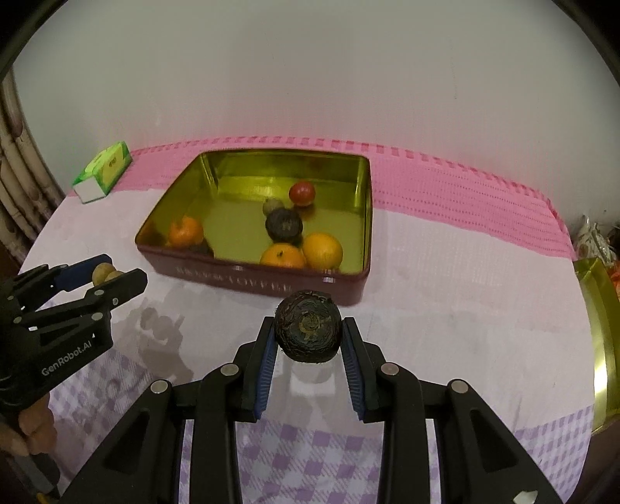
**Ranking the point at (325, 313) and the point at (218, 164) by distance from the camera, which comes out farther?**
The point at (218, 164).

**Estimate depth: the point at (409, 308).**
Roughly 8.2 inches.

**Compute the depth of the point at (364, 398) in camera coordinates.**
Roughly 2.6 inches.

**Given 7 inches, is the point at (353, 187) nearer the camera than that? True or false?**
False.

**Is it the case that the point at (503, 208) is closer to the camera than the point at (139, 348)? True or false?**
False.

**What's the 3D distance the point at (503, 208) to the point at (139, 348)?**
Roughly 20.8 inches.

**Give me the direct distance from the point at (325, 313) to the point at (218, 164).**
Roughly 11.5 inches.

